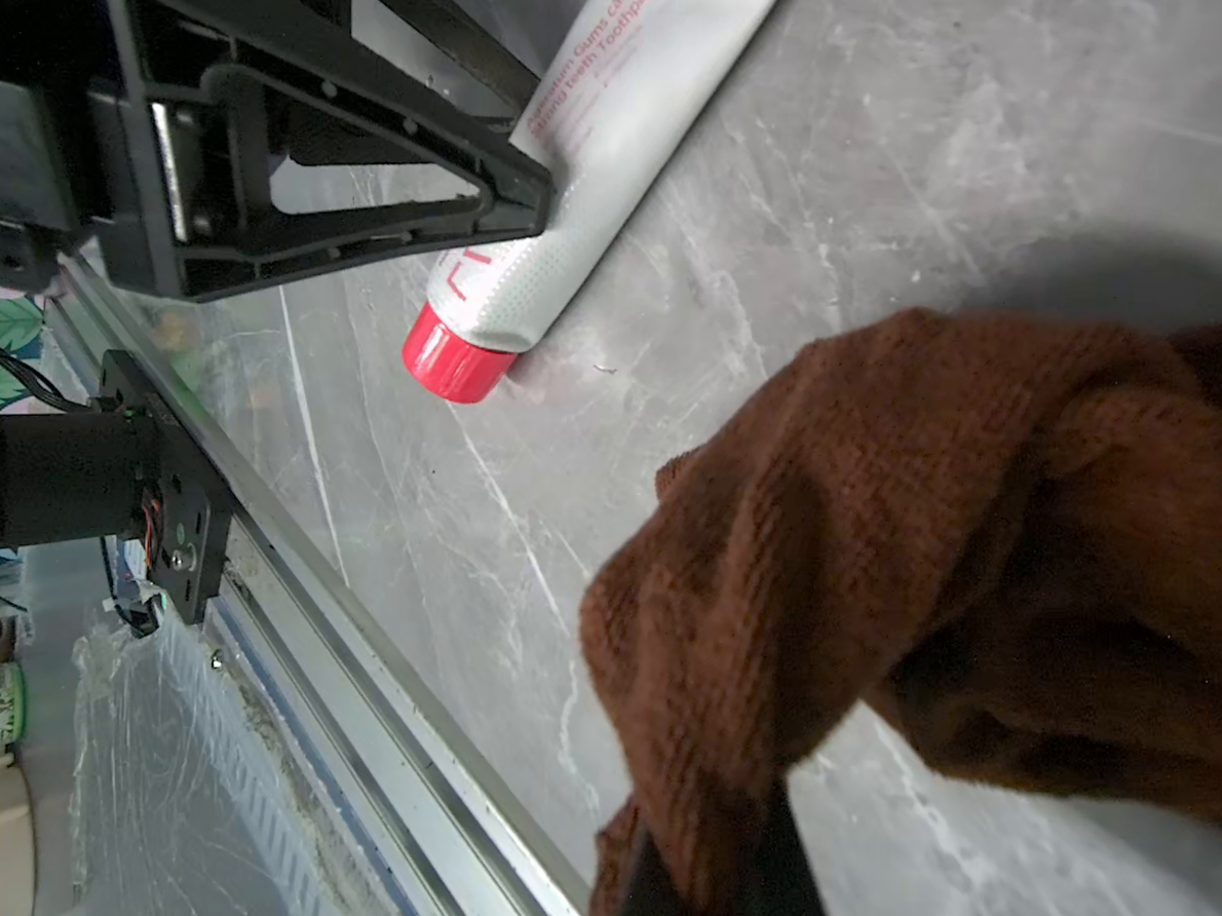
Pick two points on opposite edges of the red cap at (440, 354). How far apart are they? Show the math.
Real size: about 2.6 cm
Edge pixels: (408, 336), (494, 384)
Apparent size = sqrt((494 - 408)^2 + (384 - 336)^2) = 98 px
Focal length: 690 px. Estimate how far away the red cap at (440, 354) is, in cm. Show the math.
Depth = focal length * real size / apparent size = 690 * 2.6 / 98 = 18.3 cm
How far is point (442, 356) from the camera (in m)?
0.186
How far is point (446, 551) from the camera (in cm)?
23.1
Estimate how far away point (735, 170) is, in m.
0.159
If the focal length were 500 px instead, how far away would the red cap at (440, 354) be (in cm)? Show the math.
Depth = focal length * real size / apparent size = 500 * 2.6 / 98 = 13.3 cm
